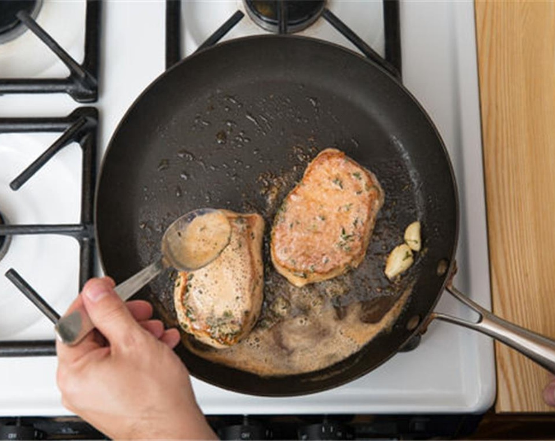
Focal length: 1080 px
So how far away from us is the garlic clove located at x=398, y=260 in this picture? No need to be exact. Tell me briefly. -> Its depth is about 38 inches.
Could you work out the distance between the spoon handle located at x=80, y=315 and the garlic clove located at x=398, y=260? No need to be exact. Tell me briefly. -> Roughly 12 inches.
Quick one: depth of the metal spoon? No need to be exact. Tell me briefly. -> It's roughly 37 inches from the lens.
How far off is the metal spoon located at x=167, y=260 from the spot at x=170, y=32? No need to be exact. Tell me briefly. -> My estimate is 9 inches.
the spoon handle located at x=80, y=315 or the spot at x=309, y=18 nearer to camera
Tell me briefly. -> The spoon handle located at x=80, y=315, it seems.
